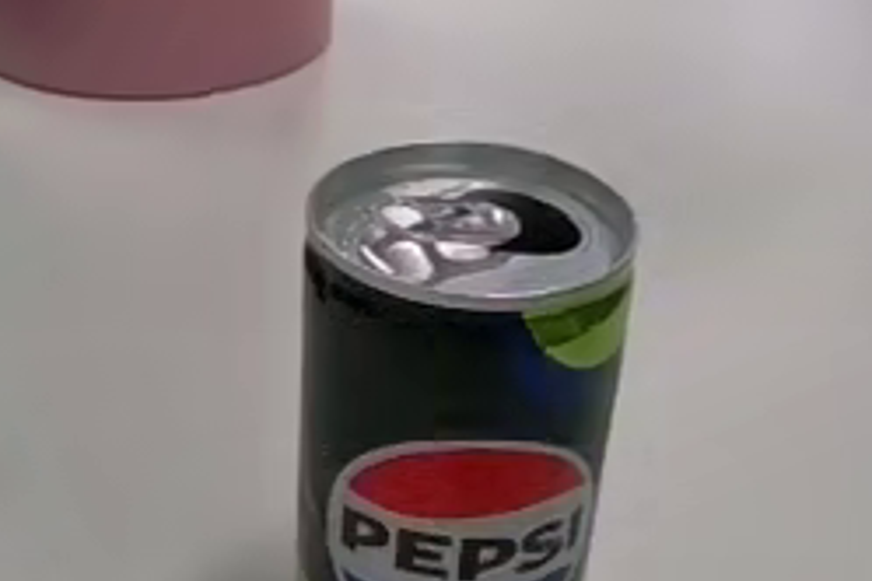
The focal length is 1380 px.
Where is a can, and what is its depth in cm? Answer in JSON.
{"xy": [464, 355], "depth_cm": 19.9}
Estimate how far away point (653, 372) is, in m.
0.360
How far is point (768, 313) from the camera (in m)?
0.389
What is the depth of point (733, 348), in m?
0.372
